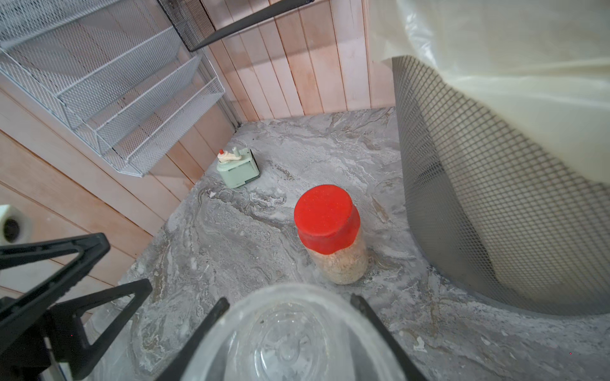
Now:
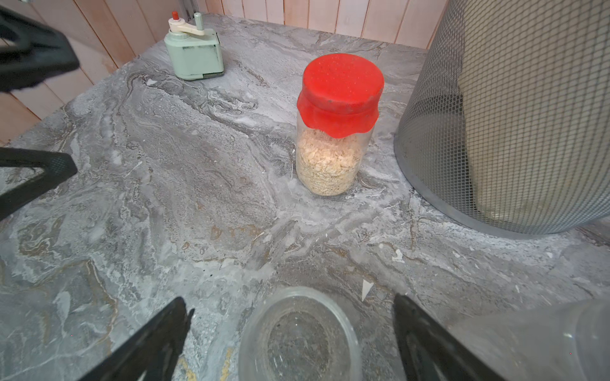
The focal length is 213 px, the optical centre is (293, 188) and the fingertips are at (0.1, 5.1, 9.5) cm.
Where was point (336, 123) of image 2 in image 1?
[323, 247]
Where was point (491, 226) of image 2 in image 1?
[524, 306]
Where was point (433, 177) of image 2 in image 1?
[448, 253]
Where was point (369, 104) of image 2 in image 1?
[343, 229]
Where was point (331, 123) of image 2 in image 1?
[319, 247]
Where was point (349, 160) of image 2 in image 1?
[350, 259]
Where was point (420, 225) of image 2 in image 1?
[441, 307]
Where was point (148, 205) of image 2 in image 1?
[214, 303]
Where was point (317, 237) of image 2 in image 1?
[340, 327]
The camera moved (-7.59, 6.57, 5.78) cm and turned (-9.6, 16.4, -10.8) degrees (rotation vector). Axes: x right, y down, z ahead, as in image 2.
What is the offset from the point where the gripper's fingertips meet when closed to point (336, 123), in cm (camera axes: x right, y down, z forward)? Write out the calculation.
In image 1: (323, 247)
Lens distortion: small, but non-square pixels can throw off triangulation
Estimated depth: about 16.9 cm
Right of the camera: about 3.5 cm
Down from the camera: about -4.8 cm
Offset = (right, down, depth) - fingertips = (3.5, -4.8, 16.9) - (0.1, 5.1, 9.5) = (3.4, -9.9, 7.4) cm
Is that point where the fingertips would close? no
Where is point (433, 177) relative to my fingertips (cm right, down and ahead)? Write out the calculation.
In image 1: (448, 253)
Lens distortion: small
Without the rotation = (448, 253) rotated by (9.6, -16.4, 10.8) degrees = (357, 227)
Disparity in x = 357 - 433 = -76 px
Pixels from centre = 357 - 293 = 64 px
Depth = (focal length * move right - pixels from centre * move ahead) / disparity = (213 * (-7.59) - 64 * 5.78) / (-76) = (-1616.67 - 369.92) / (-76) = -1986.59 / (-76) = 26.1 cm
Right of the camera: about 17.3 cm
Down from the camera: about -1.3 cm
Offset = (right, down, depth) - fingertips = (17.3, -1.3, 26.1) - (0.1, 5.1, 9.5) = (17.2, -6.4, 16.6) cm
Is that point where the fingertips would close? no
